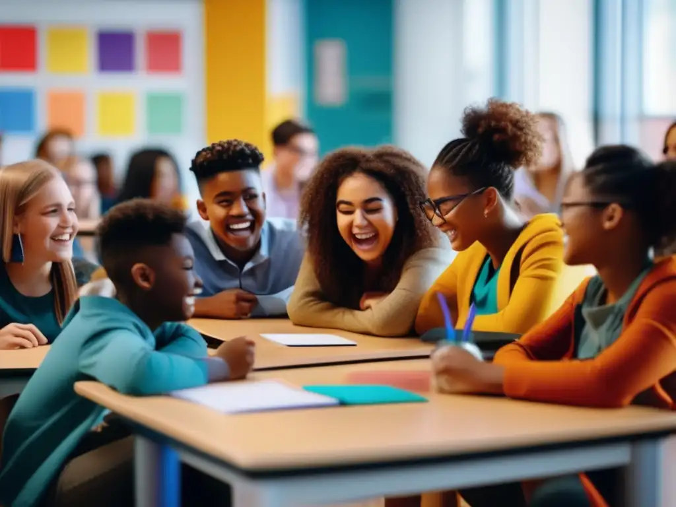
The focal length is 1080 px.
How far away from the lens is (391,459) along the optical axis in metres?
1.64

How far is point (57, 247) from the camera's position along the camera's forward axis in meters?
3.04

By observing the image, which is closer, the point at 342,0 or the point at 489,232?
the point at 489,232

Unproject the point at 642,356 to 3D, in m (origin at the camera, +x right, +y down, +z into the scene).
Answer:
(0.54, 0.18, 1.92)

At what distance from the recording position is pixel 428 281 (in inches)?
123

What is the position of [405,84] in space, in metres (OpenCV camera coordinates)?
(0.62, -1.57, 10.03)

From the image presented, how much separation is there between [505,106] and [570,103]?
5119 millimetres

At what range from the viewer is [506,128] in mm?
2805

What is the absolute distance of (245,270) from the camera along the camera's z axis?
3713 mm

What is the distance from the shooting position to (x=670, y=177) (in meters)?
1.97

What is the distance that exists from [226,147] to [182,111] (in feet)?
19.6

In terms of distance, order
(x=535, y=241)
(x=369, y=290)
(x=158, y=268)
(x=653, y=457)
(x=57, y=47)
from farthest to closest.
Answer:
1. (x=57, y=47)
2. (x=369, y=290)
3. (x=535, y=241)
4. (x=158, y=268)
5. (x=653, y=457)

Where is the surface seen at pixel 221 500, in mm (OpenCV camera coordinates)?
(-258, 545, 2396)

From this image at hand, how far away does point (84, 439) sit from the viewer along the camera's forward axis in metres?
2.33

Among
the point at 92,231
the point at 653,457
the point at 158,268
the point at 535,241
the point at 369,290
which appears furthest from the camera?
the point at 92,231

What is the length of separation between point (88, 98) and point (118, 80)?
0.98 feet

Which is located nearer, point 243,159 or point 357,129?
point 243,159

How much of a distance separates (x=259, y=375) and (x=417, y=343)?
699mm

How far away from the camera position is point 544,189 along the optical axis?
608 centimetres

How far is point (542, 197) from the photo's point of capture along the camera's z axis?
19.5 ft

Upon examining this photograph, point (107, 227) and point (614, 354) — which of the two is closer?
point (614, 354)

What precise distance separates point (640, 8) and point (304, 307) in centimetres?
443

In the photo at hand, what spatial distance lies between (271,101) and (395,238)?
6439mm
